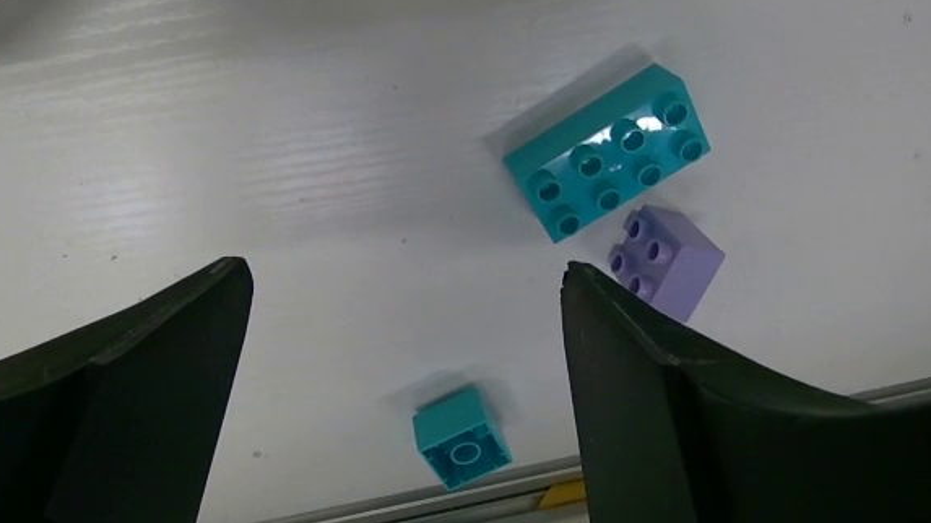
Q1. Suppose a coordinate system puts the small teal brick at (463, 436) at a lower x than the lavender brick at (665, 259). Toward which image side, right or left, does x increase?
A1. Right.

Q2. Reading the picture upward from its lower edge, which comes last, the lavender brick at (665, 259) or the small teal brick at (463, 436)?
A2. The lavender brick.

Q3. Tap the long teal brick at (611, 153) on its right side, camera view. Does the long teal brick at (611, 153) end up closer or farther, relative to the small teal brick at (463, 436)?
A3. Closer.

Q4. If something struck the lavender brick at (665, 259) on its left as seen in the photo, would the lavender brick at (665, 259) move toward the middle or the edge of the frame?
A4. The edge.

